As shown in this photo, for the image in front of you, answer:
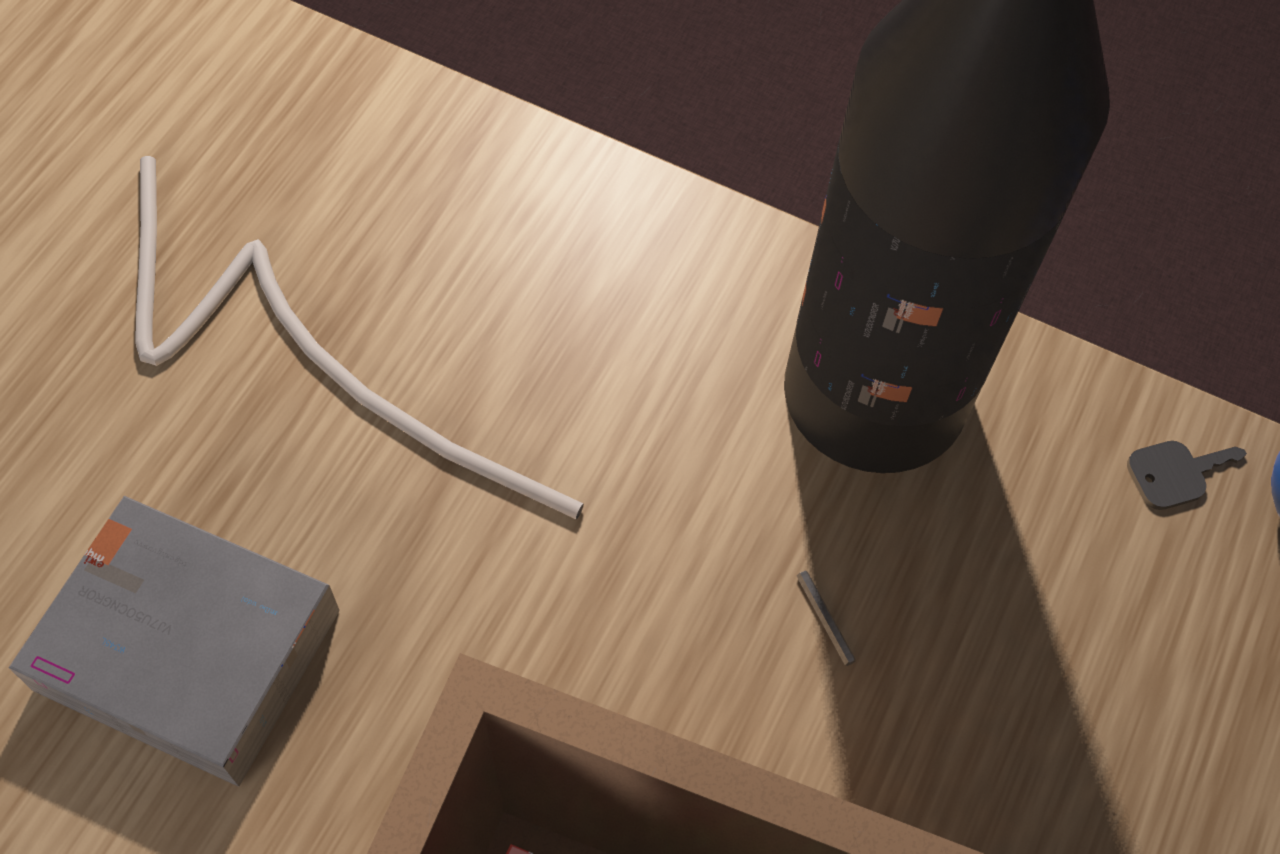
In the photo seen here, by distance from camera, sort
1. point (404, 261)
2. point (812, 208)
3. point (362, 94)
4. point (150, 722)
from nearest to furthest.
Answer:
point (150, 722), point (404, 261), point (362, 94), point (812, 208)

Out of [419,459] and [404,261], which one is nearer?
[419,459]

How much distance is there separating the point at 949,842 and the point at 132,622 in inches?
11.50

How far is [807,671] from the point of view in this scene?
554mm

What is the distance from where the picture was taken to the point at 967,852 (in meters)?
0.406

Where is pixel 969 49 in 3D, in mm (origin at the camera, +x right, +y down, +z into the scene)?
(90, -103, 408)

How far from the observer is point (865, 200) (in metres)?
0.464

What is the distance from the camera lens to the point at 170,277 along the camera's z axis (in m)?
0.626

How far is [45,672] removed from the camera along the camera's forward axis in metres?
0.517

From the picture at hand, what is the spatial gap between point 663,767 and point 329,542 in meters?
0.208

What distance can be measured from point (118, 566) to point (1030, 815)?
1.107 feet

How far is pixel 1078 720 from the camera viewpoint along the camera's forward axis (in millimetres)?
549

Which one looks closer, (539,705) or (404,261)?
(539,705)

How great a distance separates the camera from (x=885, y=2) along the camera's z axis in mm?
1936

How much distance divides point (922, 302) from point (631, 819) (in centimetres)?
18.9

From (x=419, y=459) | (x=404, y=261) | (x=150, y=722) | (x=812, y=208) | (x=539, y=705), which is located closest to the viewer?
(x=539, y=705)

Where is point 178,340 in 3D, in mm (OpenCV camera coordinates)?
(-187, -35, 605)

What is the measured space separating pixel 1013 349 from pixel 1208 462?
0.089m

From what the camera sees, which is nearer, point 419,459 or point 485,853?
point 485,853

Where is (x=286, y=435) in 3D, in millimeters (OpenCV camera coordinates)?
(-140, 3, 593)

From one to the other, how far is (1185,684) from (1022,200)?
221mm

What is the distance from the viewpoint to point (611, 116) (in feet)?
6.015

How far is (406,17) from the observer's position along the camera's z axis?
189.8cm
